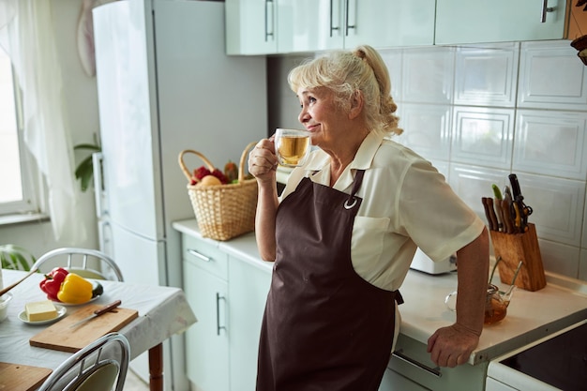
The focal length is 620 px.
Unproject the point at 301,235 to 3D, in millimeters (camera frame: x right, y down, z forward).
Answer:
(21, 106, 1629)

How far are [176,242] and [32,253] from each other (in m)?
1.10

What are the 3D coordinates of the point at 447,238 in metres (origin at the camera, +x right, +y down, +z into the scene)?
(0.37, 0.10, 1.50)

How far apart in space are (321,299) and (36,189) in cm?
241

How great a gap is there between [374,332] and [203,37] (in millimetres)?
1677

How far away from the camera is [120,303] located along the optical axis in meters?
1.91

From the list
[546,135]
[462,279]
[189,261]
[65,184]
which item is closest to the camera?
[462,279]

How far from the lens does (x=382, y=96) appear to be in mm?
1616

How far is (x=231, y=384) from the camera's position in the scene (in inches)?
104

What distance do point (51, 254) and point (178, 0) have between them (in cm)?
119

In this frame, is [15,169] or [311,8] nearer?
[311,8]

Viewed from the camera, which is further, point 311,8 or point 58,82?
point 58,82

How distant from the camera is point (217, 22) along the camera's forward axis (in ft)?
9.12

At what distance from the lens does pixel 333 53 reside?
159cm

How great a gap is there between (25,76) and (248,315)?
5.78ft

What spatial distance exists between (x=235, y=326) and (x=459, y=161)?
1.11 metres

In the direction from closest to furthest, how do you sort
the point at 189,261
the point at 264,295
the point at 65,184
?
the point at 264,295, the point at 189,261, the point at 65,184

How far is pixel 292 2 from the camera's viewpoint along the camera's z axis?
2338mm

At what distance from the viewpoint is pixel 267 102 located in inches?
125

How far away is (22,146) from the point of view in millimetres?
3369

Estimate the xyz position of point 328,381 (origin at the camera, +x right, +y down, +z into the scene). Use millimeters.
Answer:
(91, 481, 1610)

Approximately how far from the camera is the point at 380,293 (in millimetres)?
1581

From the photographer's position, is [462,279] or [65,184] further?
[65,184]
